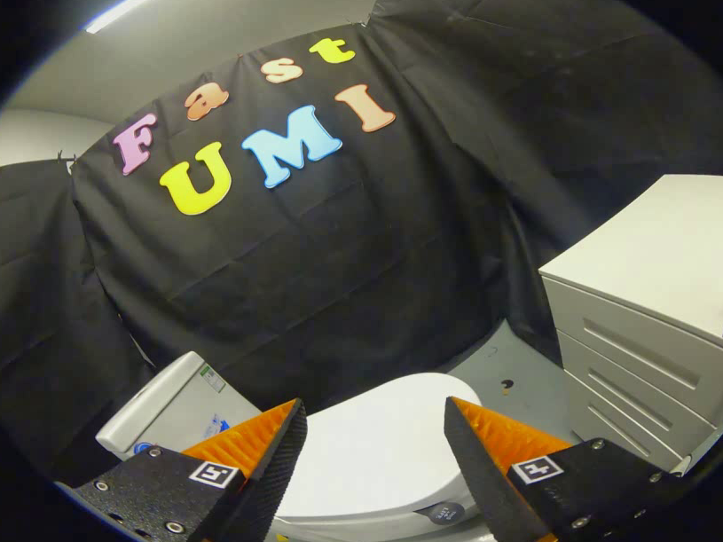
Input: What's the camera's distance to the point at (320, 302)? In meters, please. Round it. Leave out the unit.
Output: 1.09
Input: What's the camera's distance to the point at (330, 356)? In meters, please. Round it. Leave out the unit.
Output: 1.10
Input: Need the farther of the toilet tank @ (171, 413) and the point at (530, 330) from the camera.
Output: point at (530, 330)
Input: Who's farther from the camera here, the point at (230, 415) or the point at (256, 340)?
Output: point at (256, 340)
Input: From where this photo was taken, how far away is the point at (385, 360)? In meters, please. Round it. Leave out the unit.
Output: 1.12
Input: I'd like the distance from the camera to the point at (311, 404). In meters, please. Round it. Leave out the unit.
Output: 1.11
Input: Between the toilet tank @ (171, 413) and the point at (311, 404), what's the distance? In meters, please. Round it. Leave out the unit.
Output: 0.88
